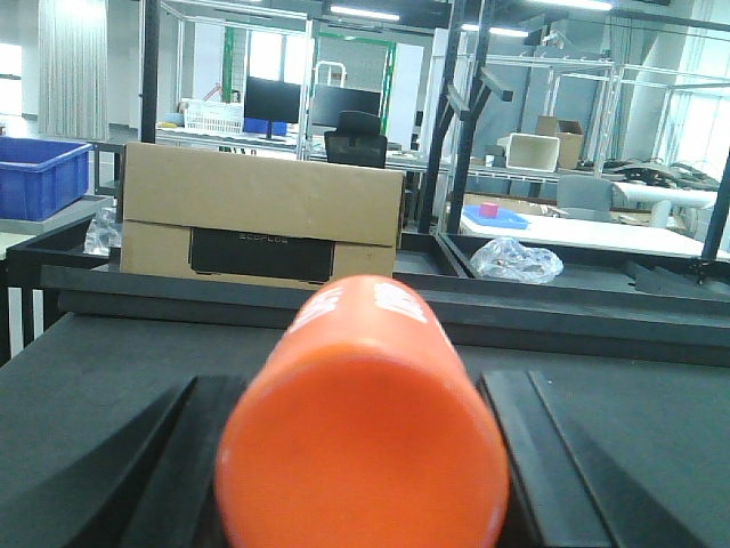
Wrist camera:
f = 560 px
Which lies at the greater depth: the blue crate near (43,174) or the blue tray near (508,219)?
The blue tray is farther.

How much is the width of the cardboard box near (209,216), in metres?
I'd estimate 0.209 metres.

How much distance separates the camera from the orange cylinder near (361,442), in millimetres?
Roughly 82 millimetres.

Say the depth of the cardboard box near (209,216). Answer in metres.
It's about 0.919 metres away.

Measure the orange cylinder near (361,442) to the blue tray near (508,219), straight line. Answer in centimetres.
Looks like 219.6 centimetres.

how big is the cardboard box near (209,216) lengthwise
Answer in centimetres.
Best guess, 44.3 centimetres.

